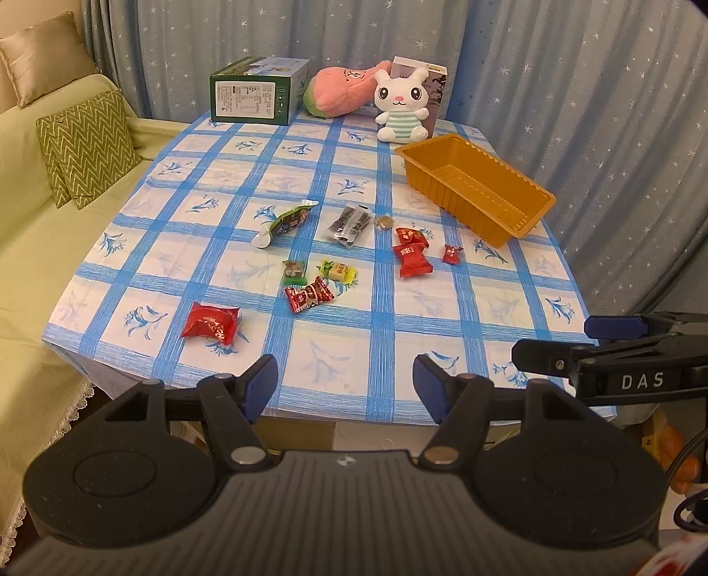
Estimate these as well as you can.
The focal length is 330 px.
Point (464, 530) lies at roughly 4.0 centimetres from the camera.
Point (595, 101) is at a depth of 67.4 centimetres.
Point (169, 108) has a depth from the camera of 119.8 centimetres.
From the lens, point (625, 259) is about 98.6 centimetres away.
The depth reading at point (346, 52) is 87.9 centimetres.
